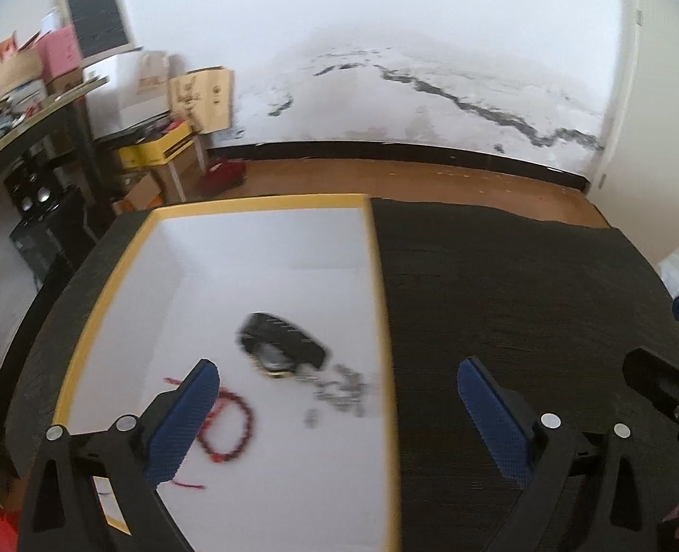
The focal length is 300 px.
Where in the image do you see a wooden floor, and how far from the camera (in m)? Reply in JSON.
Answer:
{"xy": [407, 177], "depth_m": 1.407}

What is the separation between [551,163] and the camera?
1386 mm

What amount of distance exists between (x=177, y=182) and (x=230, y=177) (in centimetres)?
28.2

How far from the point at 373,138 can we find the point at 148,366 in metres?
1.508

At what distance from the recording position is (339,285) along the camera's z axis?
0.343 m

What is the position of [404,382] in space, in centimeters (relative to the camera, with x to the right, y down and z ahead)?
(6.2, 10.3, 26.6)

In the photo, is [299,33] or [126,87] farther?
[299,33]

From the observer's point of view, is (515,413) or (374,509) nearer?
(515,413)

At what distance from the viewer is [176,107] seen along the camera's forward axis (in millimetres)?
1179

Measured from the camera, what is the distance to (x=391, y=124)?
54.62 inches

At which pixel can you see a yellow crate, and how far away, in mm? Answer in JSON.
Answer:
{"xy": [157, 148], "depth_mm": 954}

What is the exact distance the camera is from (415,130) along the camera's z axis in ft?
4.581

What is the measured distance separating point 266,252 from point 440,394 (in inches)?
9.64

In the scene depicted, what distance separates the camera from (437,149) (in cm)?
145.1

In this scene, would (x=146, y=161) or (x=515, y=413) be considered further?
(x=146, y=161)

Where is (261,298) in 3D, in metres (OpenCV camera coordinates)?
(-0.090, 0.026, 0.331)

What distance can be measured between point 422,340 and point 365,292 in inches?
3.35

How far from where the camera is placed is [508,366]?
0.882ft

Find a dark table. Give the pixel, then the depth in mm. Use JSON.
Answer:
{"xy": [527, 311], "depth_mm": 316}

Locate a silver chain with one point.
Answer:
(342,391)

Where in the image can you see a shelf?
[22,124]

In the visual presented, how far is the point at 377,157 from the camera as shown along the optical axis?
1.523 meters

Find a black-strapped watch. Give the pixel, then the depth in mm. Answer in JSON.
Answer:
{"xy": [282, 345], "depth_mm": 226}
